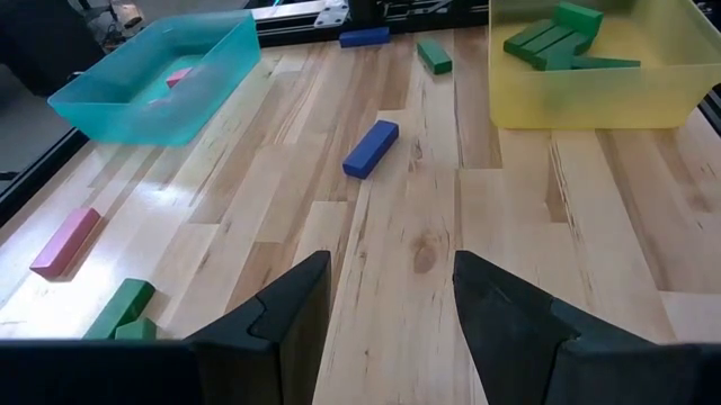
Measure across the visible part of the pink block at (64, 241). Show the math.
Real size ≈ 2.8 cm
Edge pixels: (55, 234), (77, 250)
Size in pixels = √((77 - 55)² + (250 - 234)²) = 27 px
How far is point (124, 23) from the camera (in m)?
3.522
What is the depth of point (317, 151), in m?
0.403
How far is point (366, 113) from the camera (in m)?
0.436
